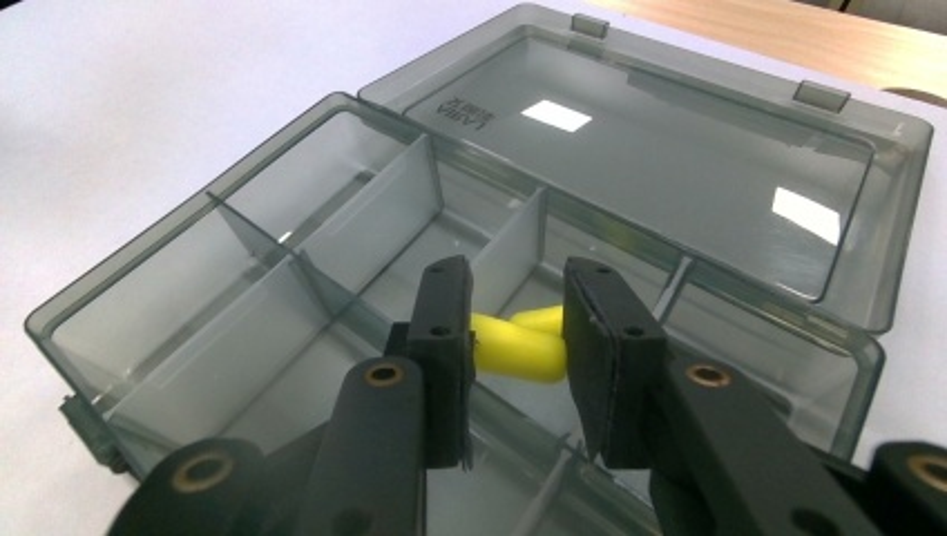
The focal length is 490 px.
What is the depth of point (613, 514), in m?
0.131
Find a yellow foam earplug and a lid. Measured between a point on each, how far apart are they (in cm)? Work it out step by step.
Yellow foam earplug: pixel (517, 351), depth ≈ 8.8 cm
Lid: pixel (758, 168), depth ≈ 20.5 cm
Difference across the image ≈ 12.7 cm
Depth difference = 20.5 − 8.8 = 11.7 cm
Straight-line distance = √(difference across the image² + depth difference²) = √(12.7² + 11.7²) = 17.3 cm
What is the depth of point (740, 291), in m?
0.128
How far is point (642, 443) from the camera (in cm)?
7.6
